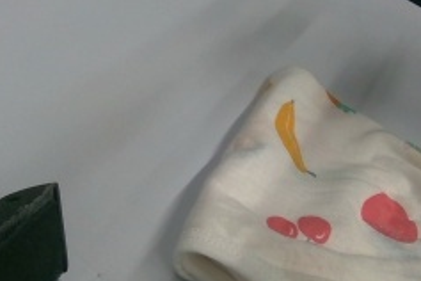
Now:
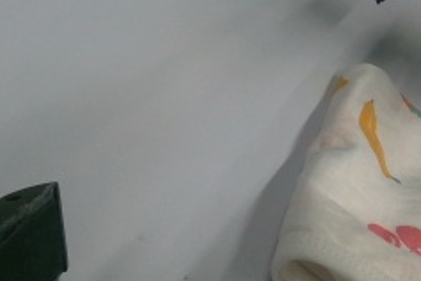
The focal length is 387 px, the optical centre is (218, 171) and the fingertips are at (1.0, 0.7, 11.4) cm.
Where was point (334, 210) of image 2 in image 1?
[230, 206]
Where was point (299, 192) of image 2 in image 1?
[203, 192]
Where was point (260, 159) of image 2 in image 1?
[180, 163]
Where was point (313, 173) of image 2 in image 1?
[216, 173]
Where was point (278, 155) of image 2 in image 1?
[201, 158]
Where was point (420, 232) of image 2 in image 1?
[321, 221]
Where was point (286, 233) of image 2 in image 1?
[184, 230]
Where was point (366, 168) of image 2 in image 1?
[276, 165]
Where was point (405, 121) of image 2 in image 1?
[329, 118]
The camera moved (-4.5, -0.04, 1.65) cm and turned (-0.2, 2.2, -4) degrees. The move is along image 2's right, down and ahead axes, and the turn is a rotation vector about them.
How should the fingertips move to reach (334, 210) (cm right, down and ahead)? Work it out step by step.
Match in image 1: (230, 206)
Lens distortion: small
Without the rotation = (230, 206) rotated by (0.2, -2.2, 4) degrees = (213, 205)
Disparity in x = 213 - 334 = -121 px
Pixels from centre = 213 - 218 = -5 px
Depth = (focal length * move right - pixels from centre * move ahead) / disparity = (387 * (-4.5) - (-5) * 1.65) / (-121) = (-1741.5 - (-8.25)) / (-121) = -1733.25 / (-121) = 14.3 cm
Right of the camera = (x - centre x) * depth / focal length = (334 - 218) * 14.3 / 387 = 4.3 cm
Down from the camera = (y - centre y) * depth / focal length = (210 - 171) * 14.3 / 387 = 1.4 cm
From the fingertips = (right, down, depth) - fingertips = (4.3, 1.4, 14.3) - (1.0, 0.7, 11.4) = (3.3, 0.7, 2.9) cm
Between the fingers? no
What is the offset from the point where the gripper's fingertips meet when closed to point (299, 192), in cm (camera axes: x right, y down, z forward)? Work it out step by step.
Match in image 1: (203, 192)
Lens distortion: small
Without the rotation = (203, 192) rotated by (0.2, -2.2, 4) degrees = (187, 189)
Disparity in x = 187 - 299 = -112 px
Pixels from centre = 187 - 218 = -31 px
Depth = (focal length * move right - pixels from centre * move ahead) / disparity = (387 * (-4.5) - (-31) * 1.65) / (-112) = (-1741.5 - (-51.15)) / (-112) = -1690.35 / (-112) = 15.1 cm
Right of the camera = (x - centre x) * depth / focal length = (299 - 218) * 15.1 / 387 = 3.2 cm
Down from the camera = (y - centre y) * depth / focal length = (192 - 171) * 15.1 / 387 = 0.8 cm
From the fingertips = (right, down, depth) - fingertips = (3.2, 0.8, 15.1) - (1.0, 0.7, 11.4) = (2.2, 0.1, 3.7) cm
Between the fingers? no
